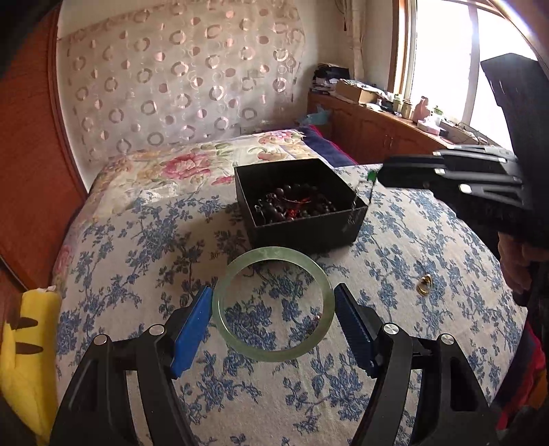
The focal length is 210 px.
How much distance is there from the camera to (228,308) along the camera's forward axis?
0.190 meters

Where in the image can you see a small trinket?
(317, 318)

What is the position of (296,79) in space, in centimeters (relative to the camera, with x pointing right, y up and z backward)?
(23.2, 157.6, -172.2)

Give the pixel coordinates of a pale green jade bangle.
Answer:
(274, 353)

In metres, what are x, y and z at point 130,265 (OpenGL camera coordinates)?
(-0.180, -0.040, -0.219)

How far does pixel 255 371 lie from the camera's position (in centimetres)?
14.8

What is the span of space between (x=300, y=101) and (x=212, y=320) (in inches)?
90.58

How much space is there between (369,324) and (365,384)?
0.115m

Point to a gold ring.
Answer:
(424, 285)

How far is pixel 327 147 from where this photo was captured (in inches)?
46.81

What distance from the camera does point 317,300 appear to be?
199mm

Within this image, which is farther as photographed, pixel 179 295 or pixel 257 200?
pixel 257 200

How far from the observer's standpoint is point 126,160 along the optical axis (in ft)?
3.239

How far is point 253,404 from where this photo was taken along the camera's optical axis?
126 mm

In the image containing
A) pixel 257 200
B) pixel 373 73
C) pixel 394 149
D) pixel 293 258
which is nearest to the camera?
pixel 293 258

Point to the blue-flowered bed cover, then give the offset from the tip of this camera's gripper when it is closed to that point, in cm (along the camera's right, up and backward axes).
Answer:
[137, 274], offset (-16.2, -1.4, -7.9)

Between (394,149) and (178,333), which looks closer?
(178,333)

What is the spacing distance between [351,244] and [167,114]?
198.1 centimetres

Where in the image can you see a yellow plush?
(24, 343)

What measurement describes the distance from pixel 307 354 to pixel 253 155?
3.568 feet

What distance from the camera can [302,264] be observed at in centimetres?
13.3

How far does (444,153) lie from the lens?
4.65 inches
